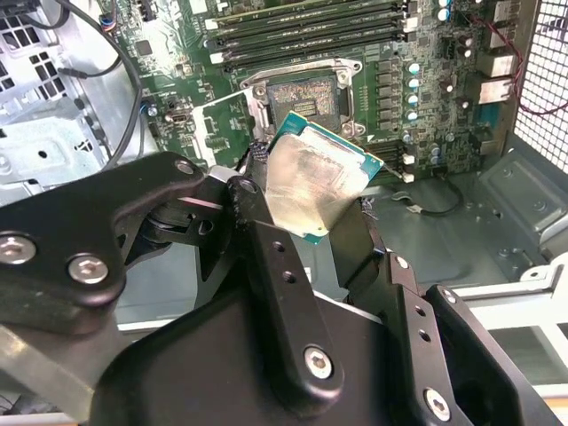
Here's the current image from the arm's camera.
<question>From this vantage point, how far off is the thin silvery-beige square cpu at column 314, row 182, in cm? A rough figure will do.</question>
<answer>14 centimetres</answer>
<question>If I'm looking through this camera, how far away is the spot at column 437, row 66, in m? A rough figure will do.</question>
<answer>0.29 metres</answer>
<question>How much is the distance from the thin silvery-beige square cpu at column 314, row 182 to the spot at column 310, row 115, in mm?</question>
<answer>182 millimetres</answer>
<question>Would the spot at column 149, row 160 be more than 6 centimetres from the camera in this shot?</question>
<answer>Yes</answer>
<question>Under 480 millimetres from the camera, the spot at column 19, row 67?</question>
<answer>Yes</answer>
